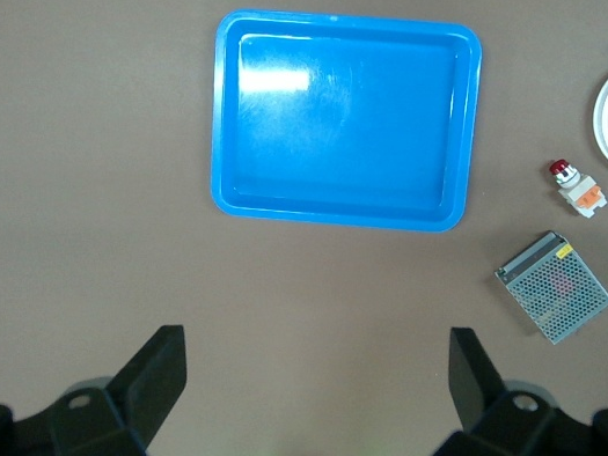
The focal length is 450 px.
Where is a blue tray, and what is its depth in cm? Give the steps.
Location: (345, 114)
Endpoints: (214, 110), (473, 130)
Span in pixels = √((473 - 214)² + (130 - 110)²) = 260 px
Physical span ≈ 33.2 cm
Depth = focal length × physical span / span in pixels = 450 × 33.2 / 260 = 57.5 cm
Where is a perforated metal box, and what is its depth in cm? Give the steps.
Location: (548, 279)
Endpoints: (525, 250), (582, 324)
Span in pixels = √((582 - 525)² + (324 - 250)²) = 93 px
Physical span ≈ 12.2 cm
Depth = focal length × physical span / span in pixels = 450 × 12.2 / 93 = 59.0 cm
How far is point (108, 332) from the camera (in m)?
0.653
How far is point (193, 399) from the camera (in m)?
0.667
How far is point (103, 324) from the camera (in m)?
0.651
